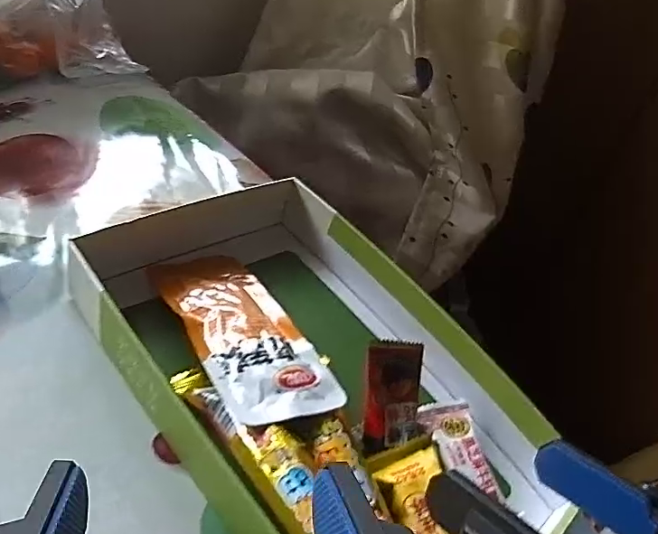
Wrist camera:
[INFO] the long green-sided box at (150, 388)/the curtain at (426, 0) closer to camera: long green-sided box
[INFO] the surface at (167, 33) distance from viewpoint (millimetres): 627
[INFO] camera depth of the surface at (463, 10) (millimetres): 584
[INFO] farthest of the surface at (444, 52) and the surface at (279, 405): surface at (444, 52)
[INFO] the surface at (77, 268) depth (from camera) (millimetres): 238
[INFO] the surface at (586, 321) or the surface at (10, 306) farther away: surface at (586, 321)
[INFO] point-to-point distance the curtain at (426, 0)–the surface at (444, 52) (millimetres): 62
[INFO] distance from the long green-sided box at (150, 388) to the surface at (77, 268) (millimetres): 71
